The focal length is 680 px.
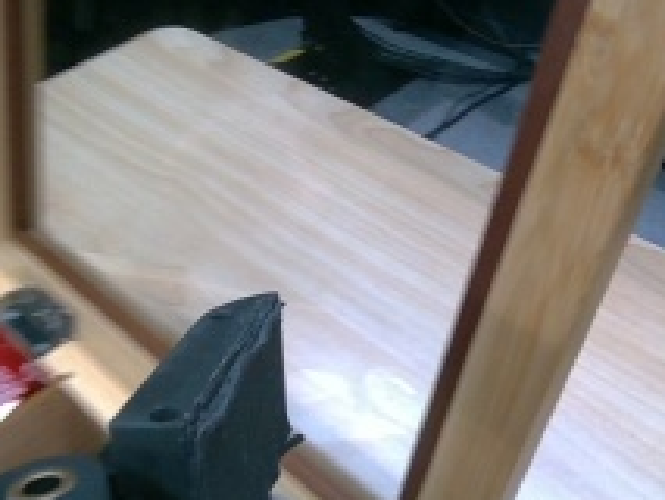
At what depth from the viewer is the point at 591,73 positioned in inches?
4.22

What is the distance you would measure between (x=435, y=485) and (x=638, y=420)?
16.7 cm

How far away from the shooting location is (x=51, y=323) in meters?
0.255

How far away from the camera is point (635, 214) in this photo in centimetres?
11.3

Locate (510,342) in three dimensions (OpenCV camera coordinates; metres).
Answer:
(0.035, 0.018, 0.130)

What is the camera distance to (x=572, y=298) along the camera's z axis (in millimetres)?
119

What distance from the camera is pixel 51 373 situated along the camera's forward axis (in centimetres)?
24.2

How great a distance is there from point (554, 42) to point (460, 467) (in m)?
0.090

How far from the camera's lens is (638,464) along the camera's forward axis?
0.263 meters

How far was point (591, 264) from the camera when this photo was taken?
11.5 centimetres

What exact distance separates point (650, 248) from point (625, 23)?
276mm

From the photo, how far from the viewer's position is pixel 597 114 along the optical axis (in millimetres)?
108

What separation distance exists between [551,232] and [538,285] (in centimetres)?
1.1

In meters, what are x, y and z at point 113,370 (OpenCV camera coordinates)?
(-0.071, 0.040, 0.235)

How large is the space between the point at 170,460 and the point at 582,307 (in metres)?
0.081

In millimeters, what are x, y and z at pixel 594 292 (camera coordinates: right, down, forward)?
(48, 8, 120)

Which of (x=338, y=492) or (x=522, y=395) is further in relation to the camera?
(x=338, y=492)

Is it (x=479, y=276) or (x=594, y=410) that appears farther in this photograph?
(x=594, y=410)

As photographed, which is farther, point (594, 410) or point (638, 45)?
point (594, 410)

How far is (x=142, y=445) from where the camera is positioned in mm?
69

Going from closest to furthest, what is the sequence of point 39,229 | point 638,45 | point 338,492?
1. point 638,45
2. point 338,492
3. point 39,229

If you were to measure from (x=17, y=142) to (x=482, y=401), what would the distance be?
0.198m

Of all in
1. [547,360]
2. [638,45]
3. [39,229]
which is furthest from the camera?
[39,229]
